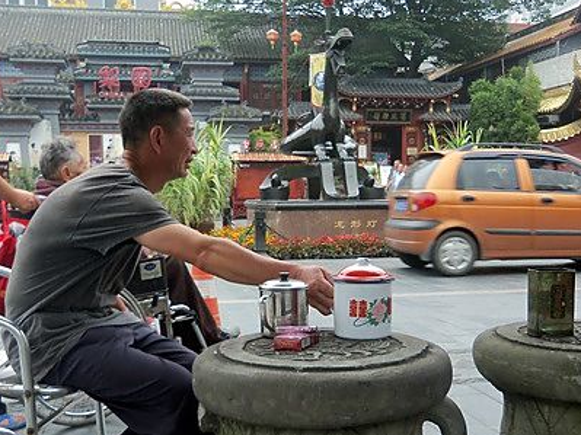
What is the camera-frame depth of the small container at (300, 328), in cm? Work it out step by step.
Edge pixels: (277, 327), (319, 339)
Actual span across the view ≈ 8.2 cm
Span in pixels = √((319 - 277)² + (339 - 327)²) = 44 px
Focal length ≈ 750 px
Depth = focal length × actual span / span in pixels = 750 × 8.2 / 44 = 139.8 cm
